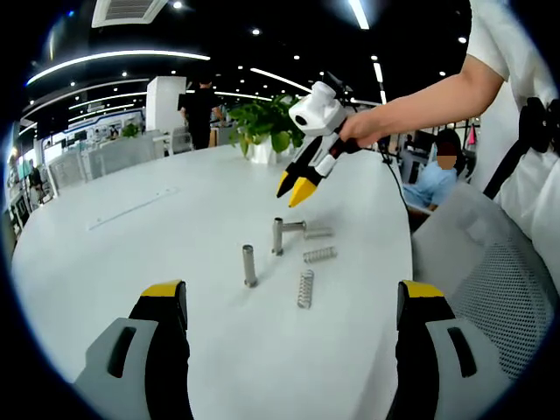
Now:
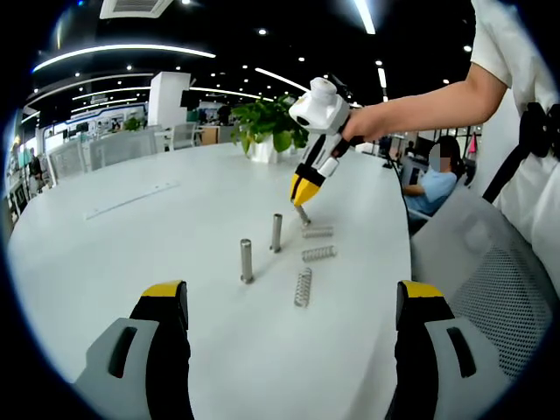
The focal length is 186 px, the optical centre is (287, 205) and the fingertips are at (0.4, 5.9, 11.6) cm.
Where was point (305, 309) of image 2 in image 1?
[308, 311]
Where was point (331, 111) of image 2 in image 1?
[328, 111]
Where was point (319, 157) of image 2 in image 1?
[316, 157]
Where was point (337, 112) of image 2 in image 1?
[334, 114]
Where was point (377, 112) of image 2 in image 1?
[374, 114]
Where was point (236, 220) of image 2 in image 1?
[236, 222]
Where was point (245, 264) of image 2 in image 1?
[248, 269]
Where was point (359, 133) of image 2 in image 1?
[355, 134]
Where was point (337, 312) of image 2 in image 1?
[339, 313]
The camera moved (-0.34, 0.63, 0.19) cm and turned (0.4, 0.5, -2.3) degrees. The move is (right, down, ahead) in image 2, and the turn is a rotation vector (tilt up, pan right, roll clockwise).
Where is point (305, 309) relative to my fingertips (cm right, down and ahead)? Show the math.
Same point in image 1: (308, 311)
Lens distortion: too large to triangulate
Estimated depth ≈ 17.6 cm
Right of the camera ≈ 1.9 cm
Down from the camera ≈ 11.2 cm
From the fingertips = (right, down, depth) − fingertips = (1.9, 11.2, 17.6) − (0.4, 5.9, 11.6) = (1.5, 5.3, 6.0) cm
Would the fingertips close on that exact spot? no
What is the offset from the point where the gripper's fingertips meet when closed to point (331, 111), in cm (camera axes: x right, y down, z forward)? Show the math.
Same point in image 1: (328, 111)
Lens distortion: too large to triangulate
Estimated depth ≈ 23.6 cm
Right of the camera ≈ 6.2 cm
Down from the camera ≈ -13.4 cm
From the fingertips = (right, down, depth) − fingertips = (6.2, -13.4, 23.6) − (0.4, 5.9, 11.6) = (5.8, -19.3, 12.0) cm
Would the fingertips close on that exact spot? no
